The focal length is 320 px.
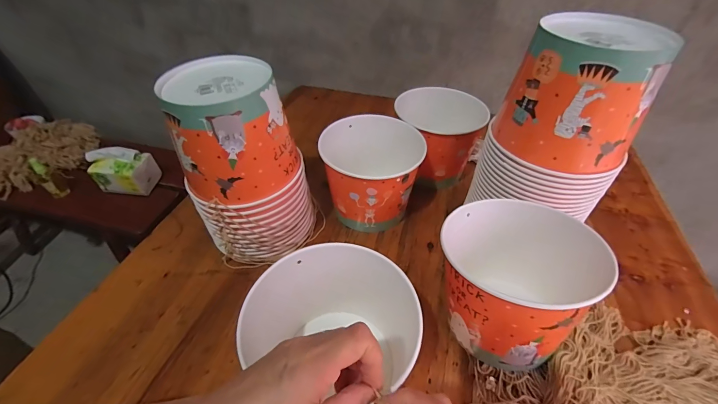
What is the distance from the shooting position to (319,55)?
853 mm

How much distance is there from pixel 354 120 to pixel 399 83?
350 millimetres

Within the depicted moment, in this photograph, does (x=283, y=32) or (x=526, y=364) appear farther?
(x=283, y=32)

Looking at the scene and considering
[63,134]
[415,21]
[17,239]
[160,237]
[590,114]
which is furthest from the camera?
[17,239]

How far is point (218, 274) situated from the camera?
479mm

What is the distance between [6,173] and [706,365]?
1482 mm

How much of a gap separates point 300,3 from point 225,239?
0.649 meters

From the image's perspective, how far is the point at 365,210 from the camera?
493 mm

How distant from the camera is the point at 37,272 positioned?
1.174 metres

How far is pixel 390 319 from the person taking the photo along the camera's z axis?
0.396 meters

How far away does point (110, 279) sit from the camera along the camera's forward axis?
0.460 m

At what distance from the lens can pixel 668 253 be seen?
508mm

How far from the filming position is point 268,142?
386 mm

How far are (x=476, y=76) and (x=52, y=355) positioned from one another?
90.1cm

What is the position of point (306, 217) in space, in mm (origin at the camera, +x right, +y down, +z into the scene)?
(-83, 24, 505)

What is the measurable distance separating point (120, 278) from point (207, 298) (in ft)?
0.439

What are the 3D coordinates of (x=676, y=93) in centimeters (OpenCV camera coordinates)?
(70.9, -24.1, 71.3)

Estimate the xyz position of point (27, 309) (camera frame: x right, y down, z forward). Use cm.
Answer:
(-118.1, 38.3, 113.6)

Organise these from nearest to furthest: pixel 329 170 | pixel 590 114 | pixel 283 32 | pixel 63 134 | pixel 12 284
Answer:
pixel 590 114 → pixel 329 170 → pixel 283 32 → pixel 63 134 → pixel 12 284

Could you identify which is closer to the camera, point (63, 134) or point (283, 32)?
point (283, 32)

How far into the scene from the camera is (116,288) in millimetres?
449

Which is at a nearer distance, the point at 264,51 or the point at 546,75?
the point at 546,75

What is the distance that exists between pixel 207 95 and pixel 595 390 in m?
0.529
